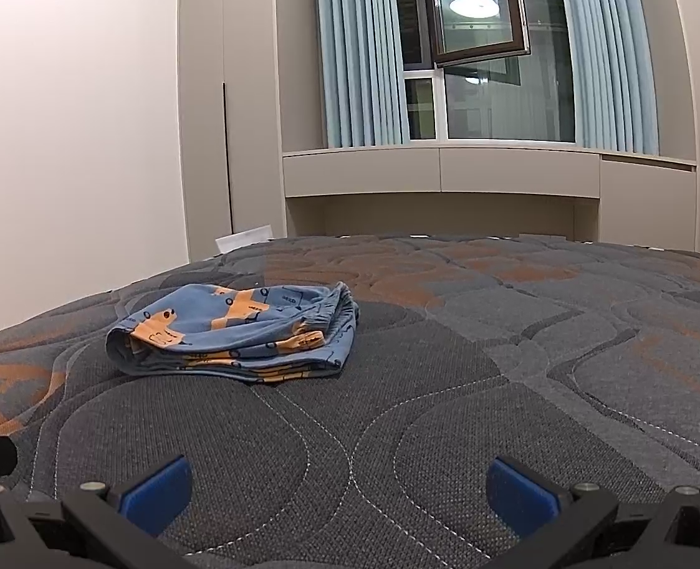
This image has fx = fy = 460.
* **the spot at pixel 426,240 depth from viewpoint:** 1.3 m
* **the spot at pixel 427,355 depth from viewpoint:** 0.4 m
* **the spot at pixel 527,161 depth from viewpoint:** 1.7 m
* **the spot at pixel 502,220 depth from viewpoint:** 2.2 m
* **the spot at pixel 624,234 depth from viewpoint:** 1.7 m
